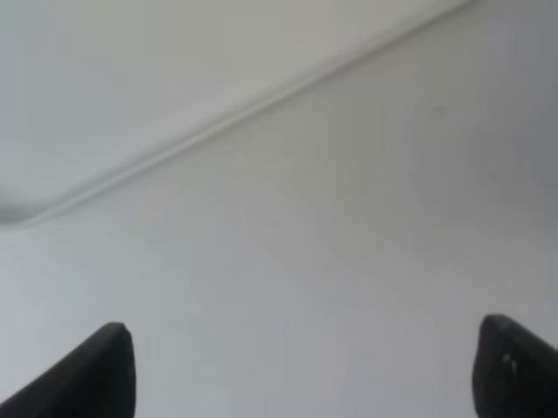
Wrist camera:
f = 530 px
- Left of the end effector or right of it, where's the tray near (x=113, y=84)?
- left
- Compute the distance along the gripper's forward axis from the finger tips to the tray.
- 11.3 cm
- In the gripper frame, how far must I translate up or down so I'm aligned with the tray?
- 4.0 cm up
